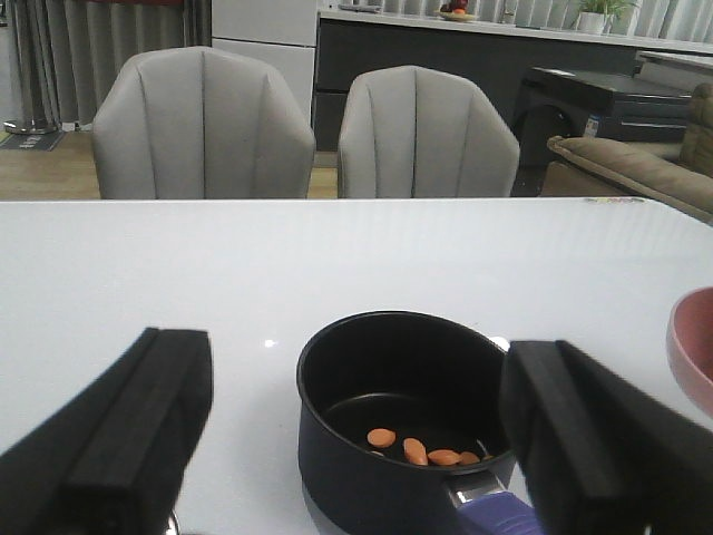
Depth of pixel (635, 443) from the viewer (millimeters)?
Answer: 76
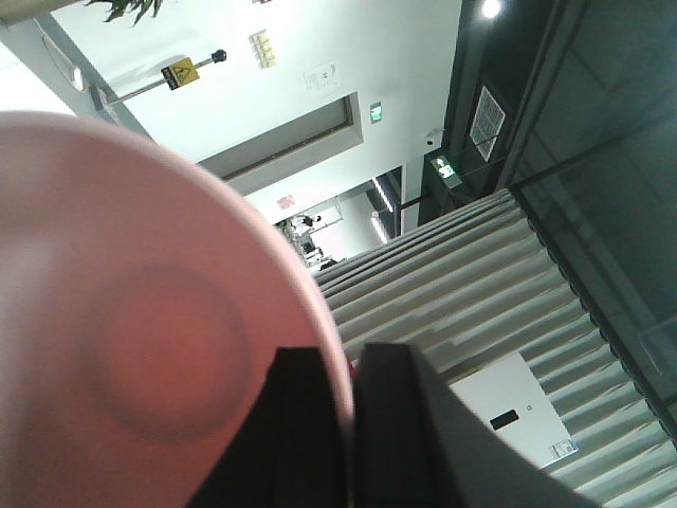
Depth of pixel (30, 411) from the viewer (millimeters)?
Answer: 155
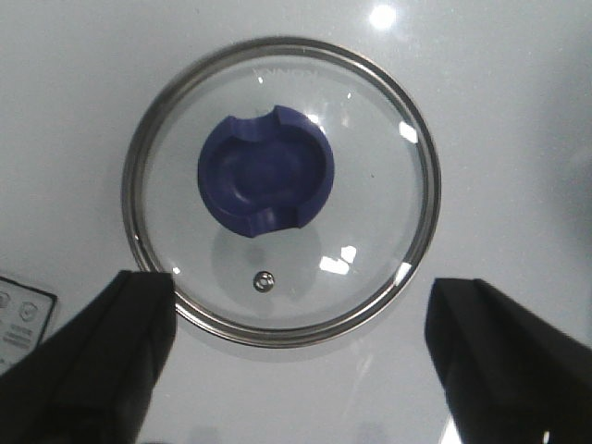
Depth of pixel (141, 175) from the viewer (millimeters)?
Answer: 266
